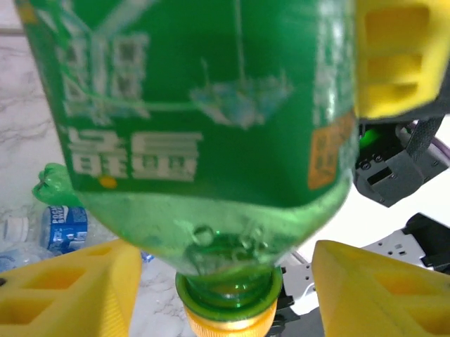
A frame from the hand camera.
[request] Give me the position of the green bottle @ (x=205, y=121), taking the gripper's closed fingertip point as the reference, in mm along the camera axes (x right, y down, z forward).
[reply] (-4, -36, -55)
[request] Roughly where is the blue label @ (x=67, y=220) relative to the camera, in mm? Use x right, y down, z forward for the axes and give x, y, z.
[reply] (-210, 72, 366)
